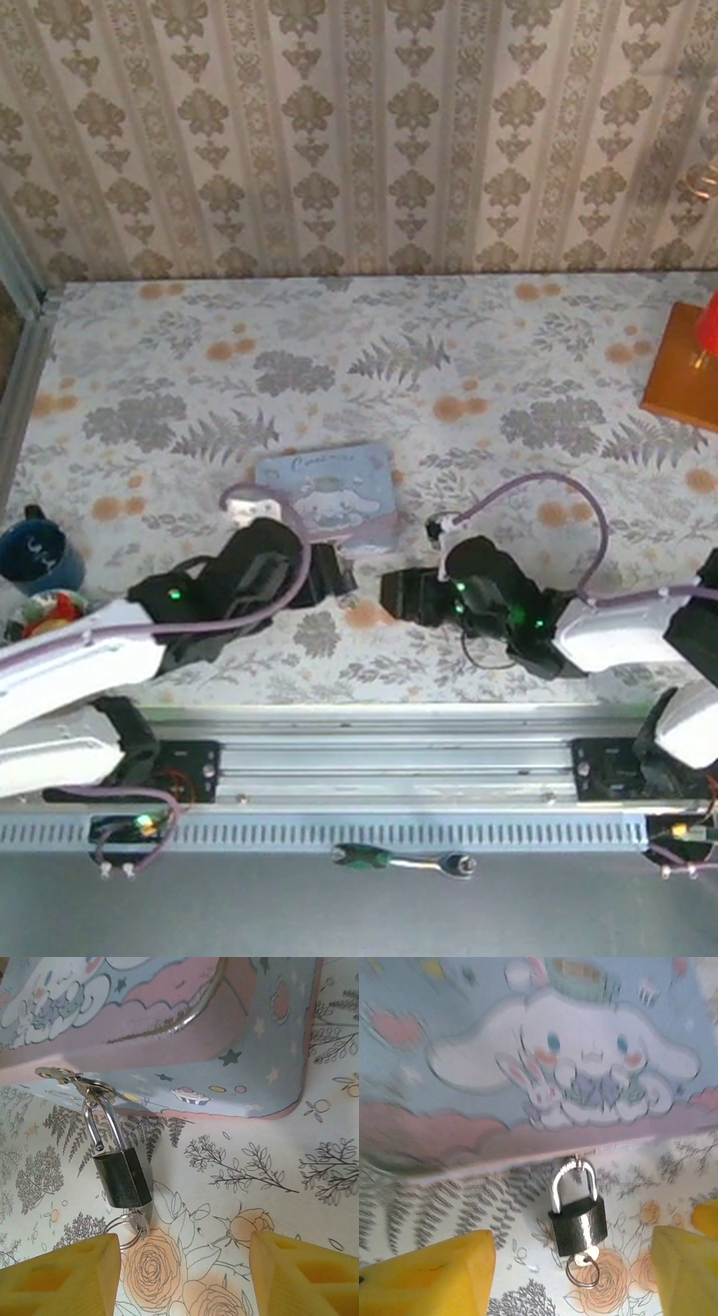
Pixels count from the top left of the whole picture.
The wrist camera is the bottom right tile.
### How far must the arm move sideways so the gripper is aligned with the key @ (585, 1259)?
0.9cm to the right

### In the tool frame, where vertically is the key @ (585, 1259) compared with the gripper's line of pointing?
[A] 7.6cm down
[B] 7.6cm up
A

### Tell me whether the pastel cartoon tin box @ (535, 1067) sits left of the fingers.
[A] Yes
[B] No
A

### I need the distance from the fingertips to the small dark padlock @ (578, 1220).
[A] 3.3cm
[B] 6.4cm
B

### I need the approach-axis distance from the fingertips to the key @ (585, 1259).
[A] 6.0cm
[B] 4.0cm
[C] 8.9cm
A

